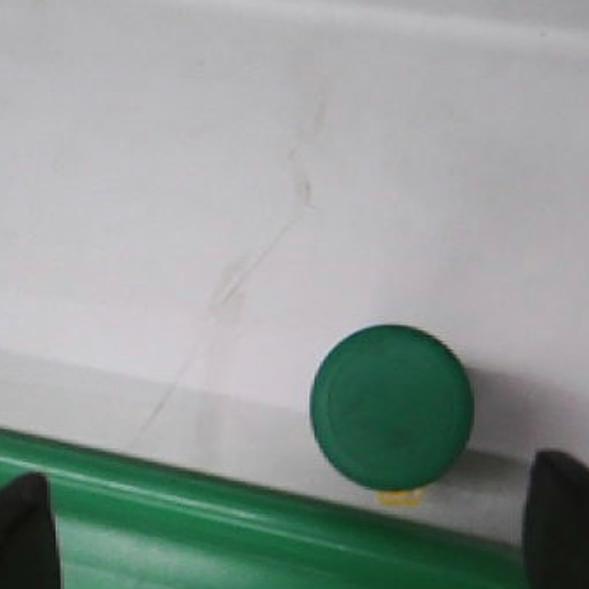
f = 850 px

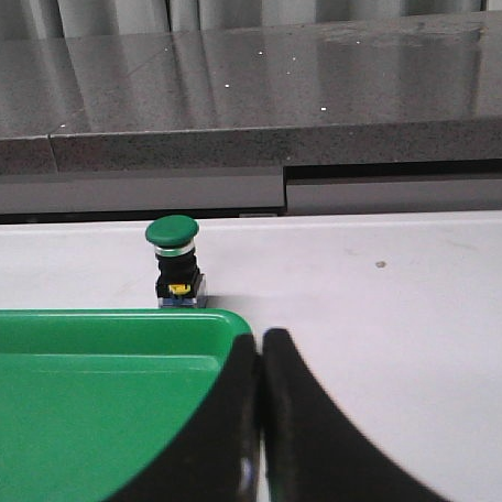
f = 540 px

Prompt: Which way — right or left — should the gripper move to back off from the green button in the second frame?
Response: Right

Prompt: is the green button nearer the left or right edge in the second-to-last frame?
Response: Right

